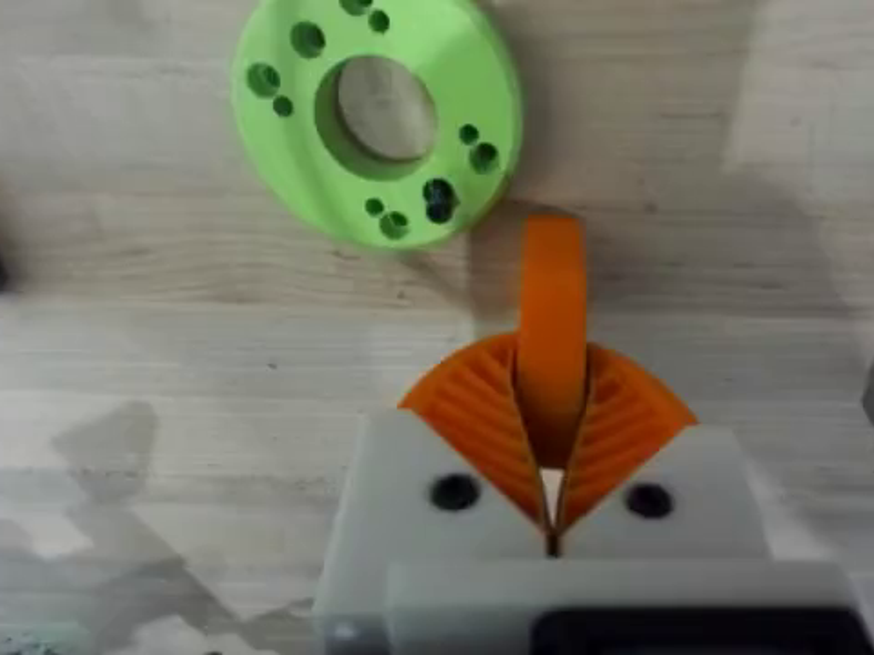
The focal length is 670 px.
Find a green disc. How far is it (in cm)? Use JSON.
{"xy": [385, 202], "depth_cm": 21.6}
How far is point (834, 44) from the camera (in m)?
0.207
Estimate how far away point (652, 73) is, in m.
0.213
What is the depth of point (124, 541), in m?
0.333
